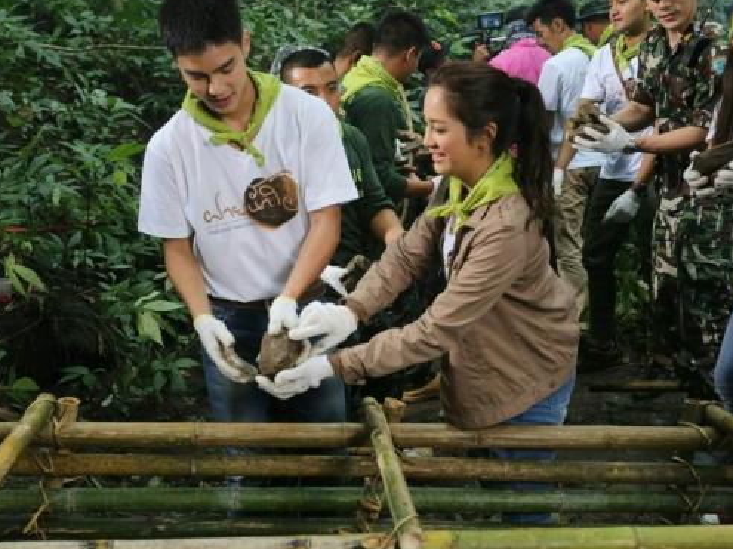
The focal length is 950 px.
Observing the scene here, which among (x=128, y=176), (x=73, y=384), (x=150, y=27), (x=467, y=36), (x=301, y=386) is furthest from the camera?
(x=467, y=36)

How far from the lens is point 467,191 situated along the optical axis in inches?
95.4

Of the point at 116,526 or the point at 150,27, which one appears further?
the point at 150,27

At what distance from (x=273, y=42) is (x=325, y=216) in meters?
5.08

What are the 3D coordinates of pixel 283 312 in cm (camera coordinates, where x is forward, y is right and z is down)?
(237, -21, 10)

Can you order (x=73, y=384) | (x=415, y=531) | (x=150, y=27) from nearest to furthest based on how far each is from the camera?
(x=415, y=531) → (x=73, y=384) → (x=150, y=27)

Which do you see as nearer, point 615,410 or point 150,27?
point 615,410

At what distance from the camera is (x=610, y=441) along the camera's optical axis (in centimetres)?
242

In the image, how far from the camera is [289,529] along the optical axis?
231 cm

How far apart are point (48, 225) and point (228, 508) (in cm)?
254

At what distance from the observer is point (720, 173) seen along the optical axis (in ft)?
8.91

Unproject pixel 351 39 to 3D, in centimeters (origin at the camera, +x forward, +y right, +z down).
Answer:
(510, -8, -127)

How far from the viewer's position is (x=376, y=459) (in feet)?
7.26

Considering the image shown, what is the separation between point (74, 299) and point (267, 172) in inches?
83.0

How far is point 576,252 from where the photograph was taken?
514cm

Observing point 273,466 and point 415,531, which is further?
point 273,466

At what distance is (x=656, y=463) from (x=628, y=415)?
194 cm

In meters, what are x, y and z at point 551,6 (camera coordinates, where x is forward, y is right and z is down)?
(6.04, 1.17, -1.70)

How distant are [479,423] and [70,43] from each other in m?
4.80

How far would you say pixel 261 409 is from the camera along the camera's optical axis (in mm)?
2621

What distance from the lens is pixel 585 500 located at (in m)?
2.43

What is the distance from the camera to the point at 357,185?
3.24 meters

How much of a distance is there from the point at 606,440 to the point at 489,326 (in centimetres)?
42
